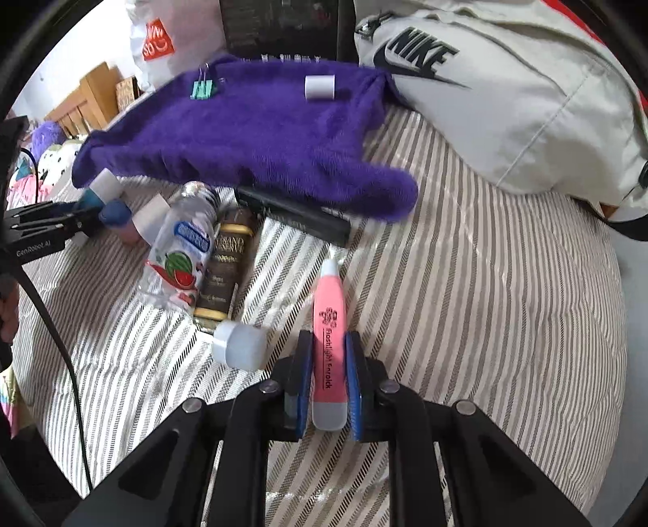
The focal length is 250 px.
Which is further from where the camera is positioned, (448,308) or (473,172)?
(473,172)

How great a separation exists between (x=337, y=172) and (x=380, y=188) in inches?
0.98

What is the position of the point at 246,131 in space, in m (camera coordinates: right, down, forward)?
(-0.080, -0.136, 0.200)

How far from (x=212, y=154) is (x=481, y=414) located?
0.195m

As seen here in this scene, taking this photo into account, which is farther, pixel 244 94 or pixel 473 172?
pixel 244 94

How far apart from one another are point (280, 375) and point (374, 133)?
0.712ft

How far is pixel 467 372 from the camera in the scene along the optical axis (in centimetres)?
11.8

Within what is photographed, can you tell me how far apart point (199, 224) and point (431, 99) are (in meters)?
0.228

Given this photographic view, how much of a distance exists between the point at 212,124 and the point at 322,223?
0.195 meters

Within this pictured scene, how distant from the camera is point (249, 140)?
0.193m

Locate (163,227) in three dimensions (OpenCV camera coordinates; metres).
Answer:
(-0.092, -0.026, 0.113)

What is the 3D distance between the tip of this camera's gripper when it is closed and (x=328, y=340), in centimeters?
1.6

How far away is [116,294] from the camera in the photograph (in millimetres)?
134

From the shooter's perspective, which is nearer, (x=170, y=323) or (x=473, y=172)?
(x=170, y=323)

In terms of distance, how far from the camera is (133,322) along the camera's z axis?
0.125 meters

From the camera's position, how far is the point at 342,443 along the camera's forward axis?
0.103 metres

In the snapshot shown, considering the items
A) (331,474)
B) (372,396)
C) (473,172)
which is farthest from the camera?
(473,172)

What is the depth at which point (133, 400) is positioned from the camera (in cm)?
10.4

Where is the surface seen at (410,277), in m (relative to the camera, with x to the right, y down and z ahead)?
(0.048, 0.001, 0.142)

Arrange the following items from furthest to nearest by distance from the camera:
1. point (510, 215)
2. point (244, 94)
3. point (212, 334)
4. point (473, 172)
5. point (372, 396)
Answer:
point (244, 94)
point (473, 172)
point (510, 215)
point (212, 334)
point (372, 396)

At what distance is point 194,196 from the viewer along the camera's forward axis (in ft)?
0.442

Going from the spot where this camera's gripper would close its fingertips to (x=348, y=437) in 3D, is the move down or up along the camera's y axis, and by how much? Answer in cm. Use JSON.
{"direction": "down", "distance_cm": 4.4}

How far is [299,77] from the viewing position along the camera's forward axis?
238mm

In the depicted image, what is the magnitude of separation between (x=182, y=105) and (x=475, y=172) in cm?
37.4

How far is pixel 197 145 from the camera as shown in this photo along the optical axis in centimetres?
14.3

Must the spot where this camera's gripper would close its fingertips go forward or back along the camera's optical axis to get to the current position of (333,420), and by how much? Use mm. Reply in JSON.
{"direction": "back", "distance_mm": 27}

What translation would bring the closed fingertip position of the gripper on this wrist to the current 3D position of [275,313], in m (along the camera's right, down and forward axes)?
(-0.031, -0.015, 0.003)
